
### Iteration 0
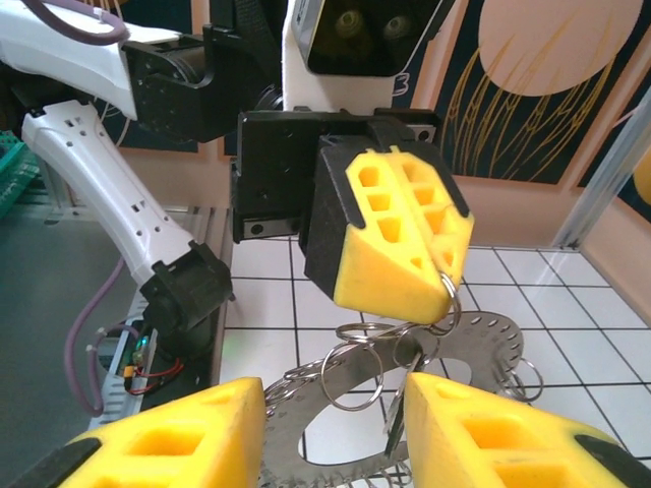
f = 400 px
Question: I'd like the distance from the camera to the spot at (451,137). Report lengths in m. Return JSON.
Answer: {"value_m": 0.720}

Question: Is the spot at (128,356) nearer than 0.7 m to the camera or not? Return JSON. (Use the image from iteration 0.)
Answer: {"value": true}

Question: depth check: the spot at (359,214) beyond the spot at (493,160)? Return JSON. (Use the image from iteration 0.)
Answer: {"value": false}


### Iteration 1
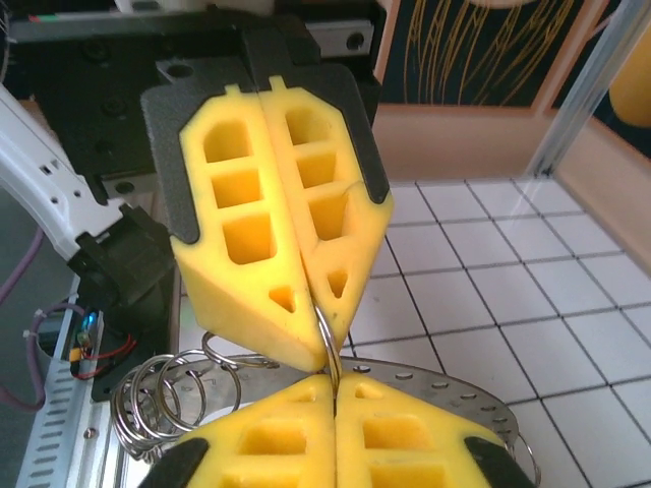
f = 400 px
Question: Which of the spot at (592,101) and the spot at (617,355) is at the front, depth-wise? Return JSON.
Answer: {"value": "spot at (617,355)"}


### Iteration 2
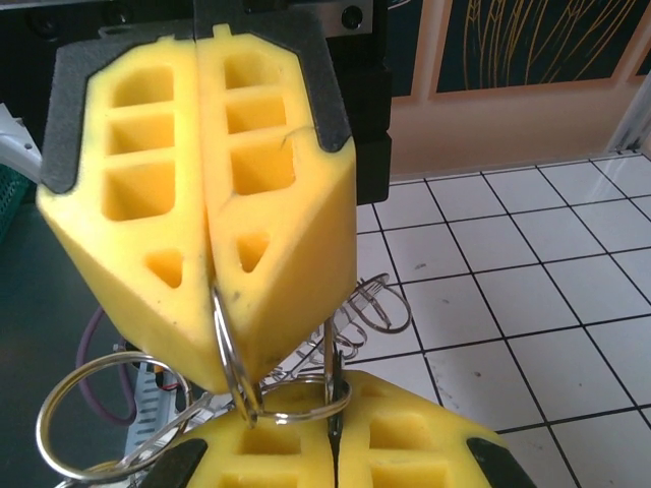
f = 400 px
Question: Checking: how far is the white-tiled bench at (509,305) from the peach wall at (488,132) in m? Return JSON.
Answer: {"value_m": 0.353}

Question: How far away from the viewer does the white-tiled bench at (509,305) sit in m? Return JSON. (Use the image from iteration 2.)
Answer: {"value_m": 0.506}

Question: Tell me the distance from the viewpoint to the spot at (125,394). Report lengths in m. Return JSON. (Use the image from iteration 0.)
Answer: {"value_m": 0.454}

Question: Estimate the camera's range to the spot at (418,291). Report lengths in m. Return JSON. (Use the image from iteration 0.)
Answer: {"value_m": 0.127}

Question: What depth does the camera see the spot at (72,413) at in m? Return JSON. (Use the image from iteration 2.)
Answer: {"value_m": 0.431}

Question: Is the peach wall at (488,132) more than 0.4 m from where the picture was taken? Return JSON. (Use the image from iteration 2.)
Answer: {"value": true}

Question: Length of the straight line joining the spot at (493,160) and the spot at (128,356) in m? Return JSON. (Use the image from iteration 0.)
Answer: {"value_m": 0.691}

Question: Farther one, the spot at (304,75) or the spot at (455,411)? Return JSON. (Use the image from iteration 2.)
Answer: {"value": "spot at (455,411)"}

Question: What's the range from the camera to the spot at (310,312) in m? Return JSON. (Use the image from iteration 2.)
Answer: {"value_m": 0.068}

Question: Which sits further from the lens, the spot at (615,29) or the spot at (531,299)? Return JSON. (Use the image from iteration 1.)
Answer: {"value": "spot at (615,29)"}

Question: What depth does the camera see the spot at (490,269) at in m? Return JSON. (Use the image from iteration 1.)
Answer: {"value_m": 0.597}

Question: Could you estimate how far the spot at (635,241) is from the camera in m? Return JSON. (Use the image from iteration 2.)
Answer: {"value_m": 0.570}

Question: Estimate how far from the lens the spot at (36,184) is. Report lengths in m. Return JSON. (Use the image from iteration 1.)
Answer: {"value_m": 0.336}

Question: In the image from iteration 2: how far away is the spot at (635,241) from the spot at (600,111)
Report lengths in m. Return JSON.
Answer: {"value_m": 0.290}

